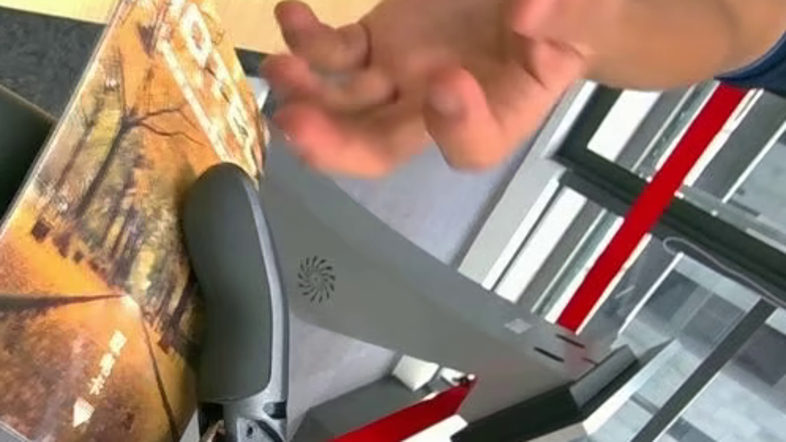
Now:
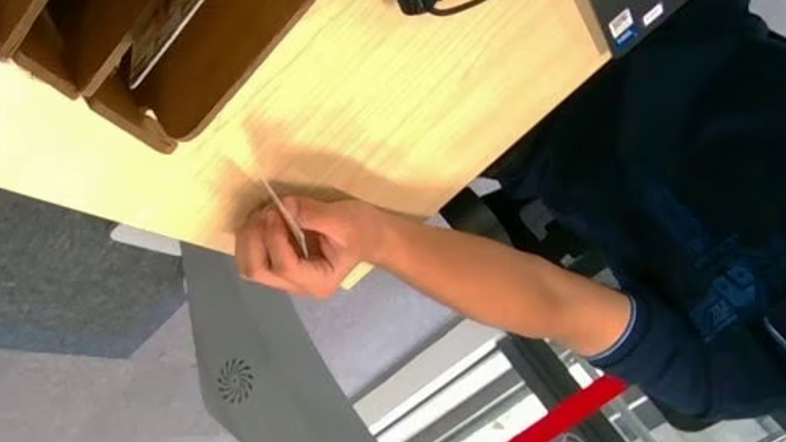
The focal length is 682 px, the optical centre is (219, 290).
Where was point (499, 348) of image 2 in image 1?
[563, 184]
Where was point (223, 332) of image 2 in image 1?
[286, 239]
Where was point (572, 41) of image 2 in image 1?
out of view
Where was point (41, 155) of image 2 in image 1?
out of view
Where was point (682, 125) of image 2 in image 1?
out of view
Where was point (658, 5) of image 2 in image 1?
out of view
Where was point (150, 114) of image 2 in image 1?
out of view
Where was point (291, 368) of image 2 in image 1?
[366, 246]
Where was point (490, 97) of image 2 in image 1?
out of view
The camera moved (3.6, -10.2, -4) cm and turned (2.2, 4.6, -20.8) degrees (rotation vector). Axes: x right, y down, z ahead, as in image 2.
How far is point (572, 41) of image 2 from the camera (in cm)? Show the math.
In image 1: out of view, so can't triangulate
Estimated depth: about 46.0 cm
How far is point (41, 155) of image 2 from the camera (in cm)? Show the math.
In image 1: out of view, so can't triangulate
Estimated depth: about 34.6 cm
